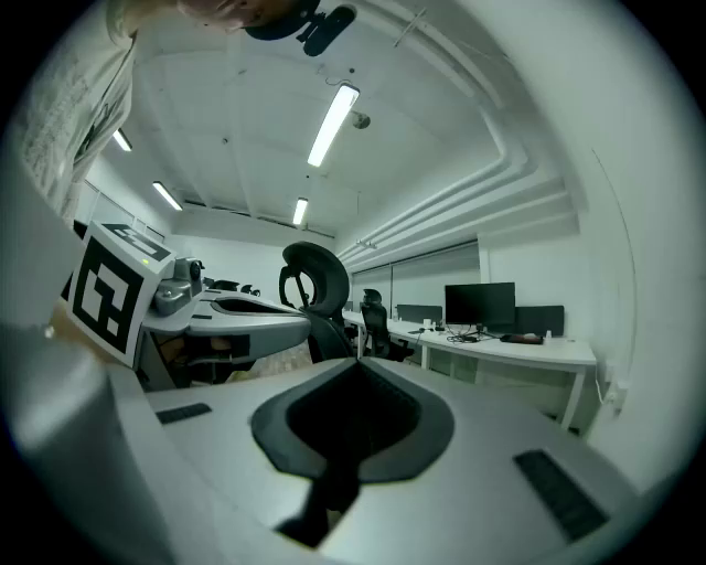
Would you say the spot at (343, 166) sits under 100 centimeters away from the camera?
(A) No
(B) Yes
A

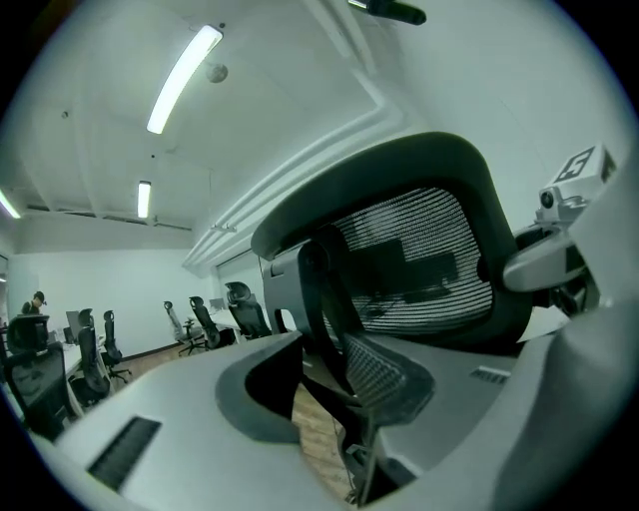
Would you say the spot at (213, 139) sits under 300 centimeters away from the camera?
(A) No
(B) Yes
B

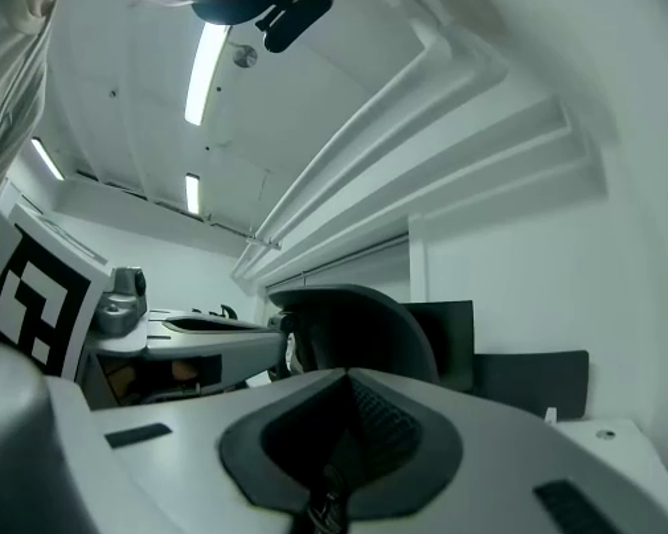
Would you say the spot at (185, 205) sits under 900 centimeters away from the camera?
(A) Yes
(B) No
A

